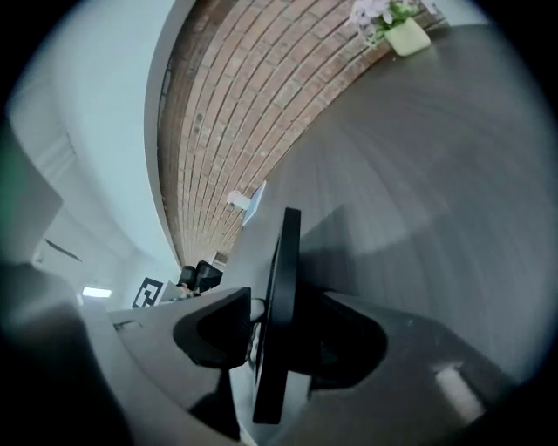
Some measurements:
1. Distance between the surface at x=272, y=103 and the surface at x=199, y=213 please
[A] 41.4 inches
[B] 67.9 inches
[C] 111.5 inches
[A] 41.4 inches
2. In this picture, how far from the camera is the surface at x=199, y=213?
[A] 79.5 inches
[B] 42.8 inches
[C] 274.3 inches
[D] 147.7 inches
[B] 42.8 inches
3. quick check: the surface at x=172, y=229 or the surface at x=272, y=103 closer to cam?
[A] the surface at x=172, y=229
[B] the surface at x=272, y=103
[B] the surface at x=272, y=103
